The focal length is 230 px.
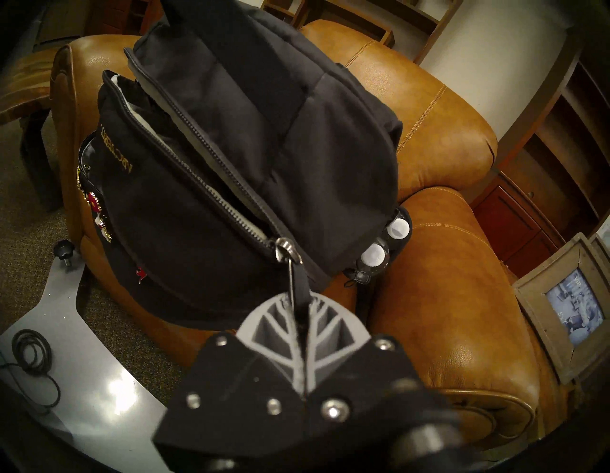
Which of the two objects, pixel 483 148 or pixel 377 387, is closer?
pixel 377 387

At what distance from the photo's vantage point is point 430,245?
0.410 meters

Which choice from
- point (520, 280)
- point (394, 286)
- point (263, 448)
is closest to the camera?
point (263, 448)

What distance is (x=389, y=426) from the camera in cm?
4.5

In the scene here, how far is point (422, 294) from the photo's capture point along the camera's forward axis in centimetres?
31.3

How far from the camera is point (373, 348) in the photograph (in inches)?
2.84

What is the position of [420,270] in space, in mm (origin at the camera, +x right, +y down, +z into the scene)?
(191, 61, 360)

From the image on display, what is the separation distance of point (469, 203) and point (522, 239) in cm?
40.8

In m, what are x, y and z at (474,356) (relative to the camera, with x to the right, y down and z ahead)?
(0.190, 0.137, 0.220)

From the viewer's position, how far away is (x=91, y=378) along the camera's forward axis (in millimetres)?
406

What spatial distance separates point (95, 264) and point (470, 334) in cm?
75.2

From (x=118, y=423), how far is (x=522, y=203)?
6.240ft

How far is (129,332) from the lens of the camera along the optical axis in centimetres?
59.1

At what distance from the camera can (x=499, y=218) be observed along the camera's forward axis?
1.207 metres

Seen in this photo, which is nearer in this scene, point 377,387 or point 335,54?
point 377,387

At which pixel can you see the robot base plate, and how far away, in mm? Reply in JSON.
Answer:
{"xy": [108, 389], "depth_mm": 414}

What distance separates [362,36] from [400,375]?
977mm

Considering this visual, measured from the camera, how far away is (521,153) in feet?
4.173
